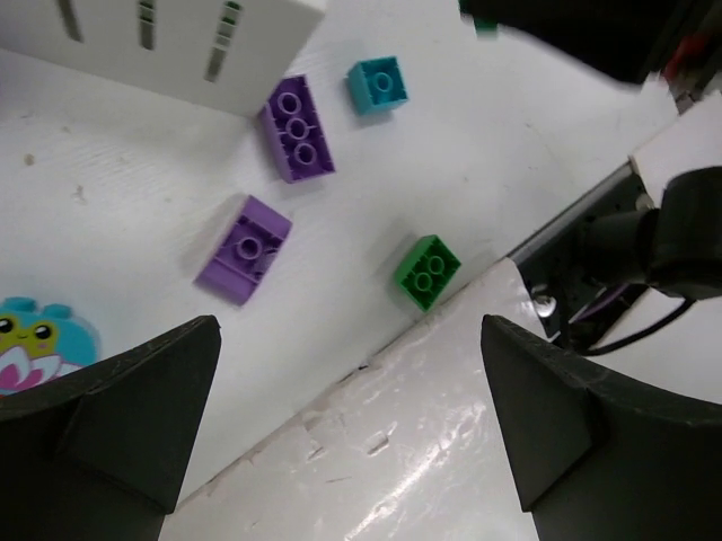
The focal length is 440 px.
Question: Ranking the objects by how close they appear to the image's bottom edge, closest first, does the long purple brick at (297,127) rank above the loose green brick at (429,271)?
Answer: no

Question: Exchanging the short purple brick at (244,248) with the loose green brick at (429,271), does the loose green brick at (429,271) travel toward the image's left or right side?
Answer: left

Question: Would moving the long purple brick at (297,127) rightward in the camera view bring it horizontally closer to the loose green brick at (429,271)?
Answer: yes

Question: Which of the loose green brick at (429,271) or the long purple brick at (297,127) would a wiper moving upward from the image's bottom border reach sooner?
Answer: the loose green brick

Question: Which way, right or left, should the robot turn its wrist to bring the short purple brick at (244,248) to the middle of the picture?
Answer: left

